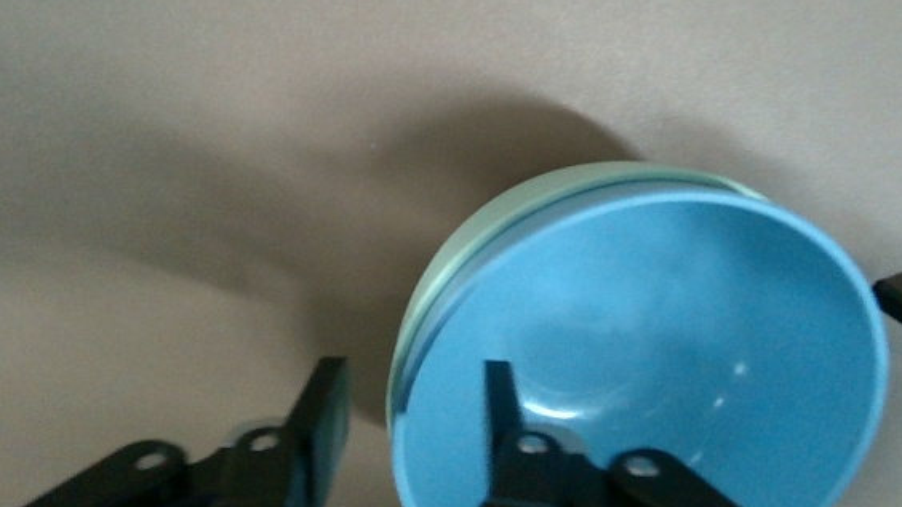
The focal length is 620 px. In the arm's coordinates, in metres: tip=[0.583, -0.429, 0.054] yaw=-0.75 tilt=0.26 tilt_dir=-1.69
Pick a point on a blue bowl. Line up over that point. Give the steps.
Blue bowl: pixel (656, 322)
Where the gripper would land: (409, 388)
Error right in the image ≈ 0.090 m
Error up in the image ≈ -0.004 m
Image right, in the arm's axes = (cos(yaw), sin(yaw)) = (cos(-0.75), sin(-0.75)) = (0.732, -0.682)
Image up, in the arm's axes = (-sin(yaw), cos(yaw)) = (0.682, 0.732)
Move = error right · image right + error up · image up = 0.090 · (0.732, -0.682) + (-0.004) · (0.682, 0.732) = (0.063, -0.064) m
Target = tip + move = (0.583, -0.429) + (0.063, -0.064) = (0.646, -0.493) m
Length of the move = √(0.063² + (-0.064)²) = 0.090 m
Already lined up (within 0.02 m)? 0.090 ≥ 0.02, so no
